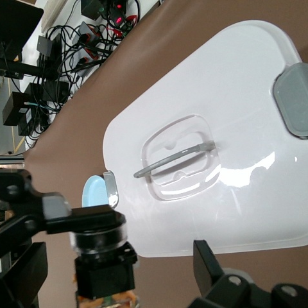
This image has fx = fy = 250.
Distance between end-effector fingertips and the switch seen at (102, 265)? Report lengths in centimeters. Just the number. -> 1.7
